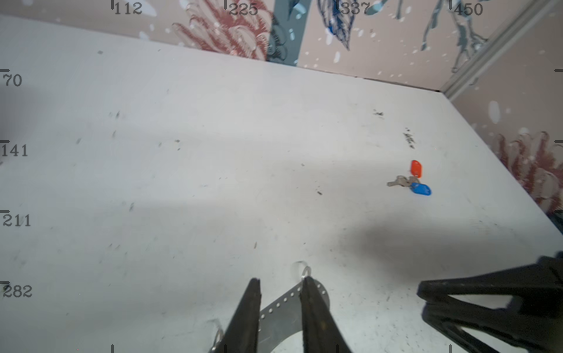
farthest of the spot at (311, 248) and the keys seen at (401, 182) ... keys seen at (401, 182)
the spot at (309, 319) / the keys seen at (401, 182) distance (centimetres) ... 39.4
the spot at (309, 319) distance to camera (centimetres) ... 7.1
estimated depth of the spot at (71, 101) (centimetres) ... 30.0
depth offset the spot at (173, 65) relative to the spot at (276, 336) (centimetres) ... 19.1
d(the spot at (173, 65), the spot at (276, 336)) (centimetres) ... 46.4
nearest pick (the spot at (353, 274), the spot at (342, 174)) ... spot at (353, 274)
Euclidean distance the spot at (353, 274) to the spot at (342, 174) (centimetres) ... 15.7
